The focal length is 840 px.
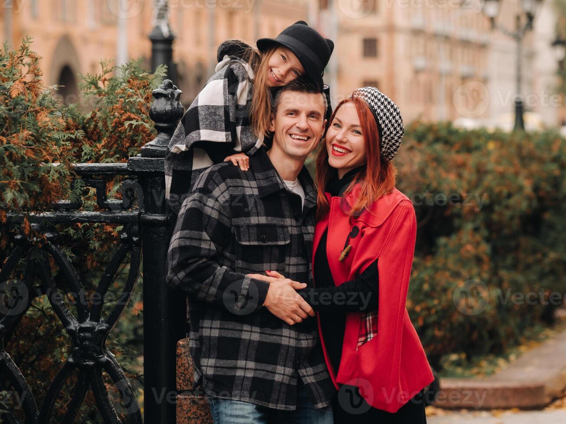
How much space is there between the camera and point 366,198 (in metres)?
3.20

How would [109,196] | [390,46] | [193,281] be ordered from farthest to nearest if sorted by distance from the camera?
[390,46] > [109,196] > [193,281]

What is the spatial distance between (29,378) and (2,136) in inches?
52.5

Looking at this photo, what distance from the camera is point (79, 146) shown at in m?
3.84

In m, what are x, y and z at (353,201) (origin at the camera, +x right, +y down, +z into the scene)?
(0.27, -0.04, 3.25)

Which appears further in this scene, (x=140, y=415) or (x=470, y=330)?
(x=470, y=330)

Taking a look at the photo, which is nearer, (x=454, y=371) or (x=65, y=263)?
(x=65, y=263)

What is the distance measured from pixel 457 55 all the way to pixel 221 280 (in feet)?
250

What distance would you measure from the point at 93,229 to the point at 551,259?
7294 mm

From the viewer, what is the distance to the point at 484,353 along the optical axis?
8.32 meters

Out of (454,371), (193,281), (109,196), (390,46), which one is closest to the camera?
(193,281)

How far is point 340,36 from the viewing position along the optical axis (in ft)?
227

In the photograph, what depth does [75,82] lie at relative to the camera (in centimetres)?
2980

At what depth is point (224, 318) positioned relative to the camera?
3134 millimetres

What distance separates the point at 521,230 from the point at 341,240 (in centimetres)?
679

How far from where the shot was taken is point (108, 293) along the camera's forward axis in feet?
14.2

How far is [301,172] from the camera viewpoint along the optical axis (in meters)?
3.46

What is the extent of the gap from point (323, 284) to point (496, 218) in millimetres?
5756

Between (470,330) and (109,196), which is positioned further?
(470,330)

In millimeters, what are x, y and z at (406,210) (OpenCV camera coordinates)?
(462, -6, 3163)

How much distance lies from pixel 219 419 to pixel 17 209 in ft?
3.65

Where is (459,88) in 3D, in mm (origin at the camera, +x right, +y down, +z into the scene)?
(15906, -11171, 76179)

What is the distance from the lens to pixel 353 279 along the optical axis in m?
3.17
